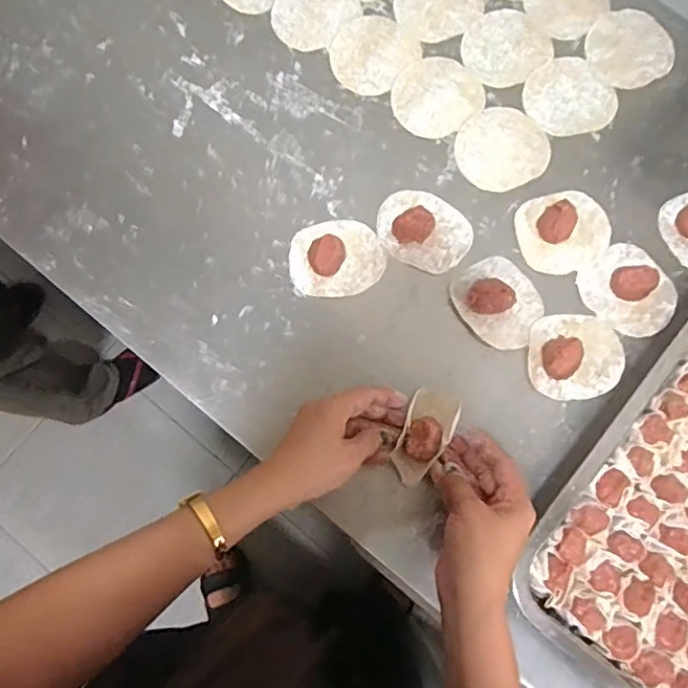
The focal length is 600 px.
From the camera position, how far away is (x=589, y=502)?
48.8cm

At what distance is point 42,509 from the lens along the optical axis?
1.227m

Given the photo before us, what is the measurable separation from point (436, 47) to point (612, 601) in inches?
20.41

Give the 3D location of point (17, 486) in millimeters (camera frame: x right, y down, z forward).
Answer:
(-688, 301, 1220)

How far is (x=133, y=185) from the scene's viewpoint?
553mm

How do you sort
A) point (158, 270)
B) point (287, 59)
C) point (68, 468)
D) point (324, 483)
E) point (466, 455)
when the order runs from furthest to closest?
point (68, 468) > point (287, 59) > point (158, 270) > point (466, 455) > point (324, 483)

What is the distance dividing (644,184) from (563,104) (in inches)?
4.25

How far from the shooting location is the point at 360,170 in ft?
1.882

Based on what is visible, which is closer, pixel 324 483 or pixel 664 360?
pixel 324 483

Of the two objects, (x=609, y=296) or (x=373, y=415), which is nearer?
(x=373, y=415)

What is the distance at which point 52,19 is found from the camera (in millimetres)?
580

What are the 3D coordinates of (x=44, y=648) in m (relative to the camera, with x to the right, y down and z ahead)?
(-0.163, 0.166, 0.315)

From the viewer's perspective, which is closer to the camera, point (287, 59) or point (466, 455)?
point (466, 455)

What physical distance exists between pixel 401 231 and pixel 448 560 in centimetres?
28.0

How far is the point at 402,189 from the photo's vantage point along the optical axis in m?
0.572

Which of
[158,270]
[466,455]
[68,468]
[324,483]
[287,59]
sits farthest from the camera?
[68,468]

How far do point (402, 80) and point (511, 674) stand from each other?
1.677 feet

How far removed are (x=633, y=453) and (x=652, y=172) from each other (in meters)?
0.271

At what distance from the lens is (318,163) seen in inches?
22.51

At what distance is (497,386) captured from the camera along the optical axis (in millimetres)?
537

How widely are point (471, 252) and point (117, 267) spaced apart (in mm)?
321

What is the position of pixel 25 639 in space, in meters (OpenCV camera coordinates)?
(-0.173, 0.160, 0.313)

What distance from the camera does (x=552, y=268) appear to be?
56.2 cm
